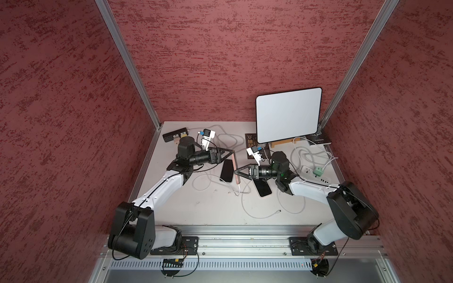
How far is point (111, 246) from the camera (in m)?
0.422
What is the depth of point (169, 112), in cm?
119.2
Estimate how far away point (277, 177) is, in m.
0.686
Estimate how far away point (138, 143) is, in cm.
103.2
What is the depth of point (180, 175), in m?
0.588
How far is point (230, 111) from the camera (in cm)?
119.1
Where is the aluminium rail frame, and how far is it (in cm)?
(360, 259), 77.0 cm
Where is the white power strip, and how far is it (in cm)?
(305, 171), 96.6 cm
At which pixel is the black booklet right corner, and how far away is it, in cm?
(319, 138), 114.3 cm
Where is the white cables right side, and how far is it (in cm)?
(304, 148), 111.2 cm
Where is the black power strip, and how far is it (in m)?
(168, 137), 1.115 m
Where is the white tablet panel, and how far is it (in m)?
(298, 111), 1.043 m
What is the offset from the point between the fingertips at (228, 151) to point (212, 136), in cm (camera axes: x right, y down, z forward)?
-6.4, -6.8, -4.4
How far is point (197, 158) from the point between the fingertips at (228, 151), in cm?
14.8
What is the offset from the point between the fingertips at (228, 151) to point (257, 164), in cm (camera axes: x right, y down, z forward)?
12.5, 5.0, -6.8
